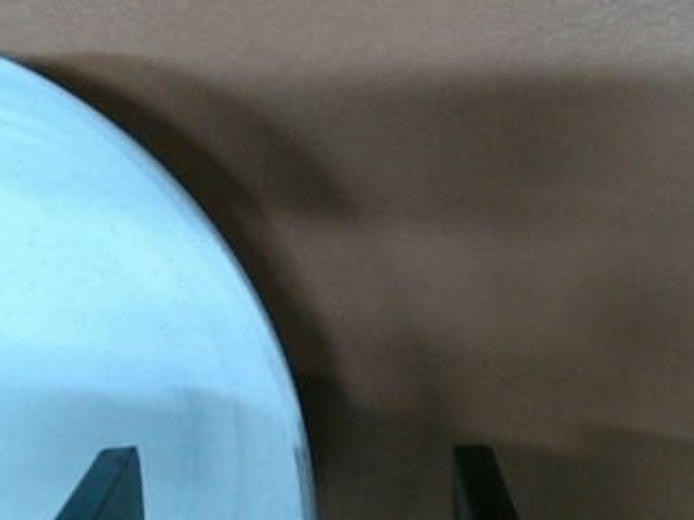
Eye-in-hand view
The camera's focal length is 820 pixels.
pixel (223, 128) z distance from camera = 18.7 cm
distance between pixel (506, 206) and pixel (618, 465) = 5.9 cm
pixel (429, 100) depth value = 17.1 cm
